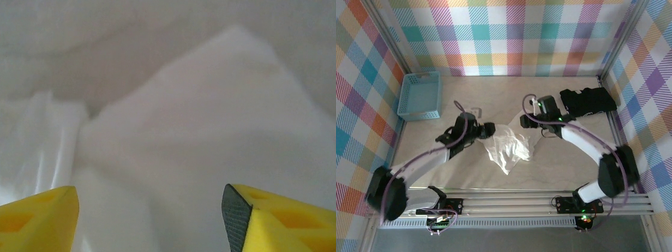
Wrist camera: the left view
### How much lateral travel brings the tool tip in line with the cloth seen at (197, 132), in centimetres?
Around 4.9cm to the right.

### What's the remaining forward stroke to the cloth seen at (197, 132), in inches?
Still 5.2in.

